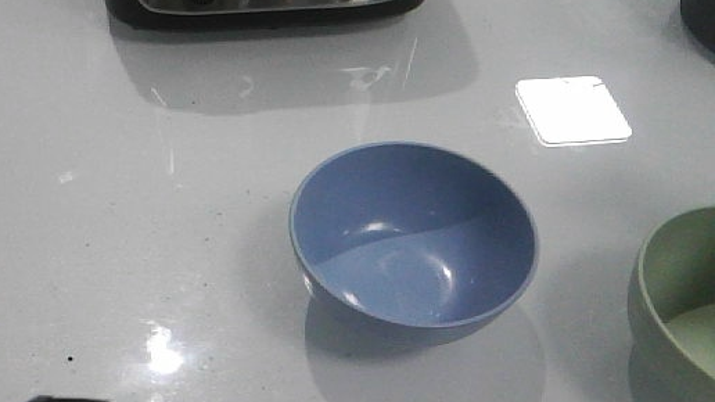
The blue bowl is at a depth of 430 millimeters.
Side to side, the width of the blue bowl is about 133 millimeters.
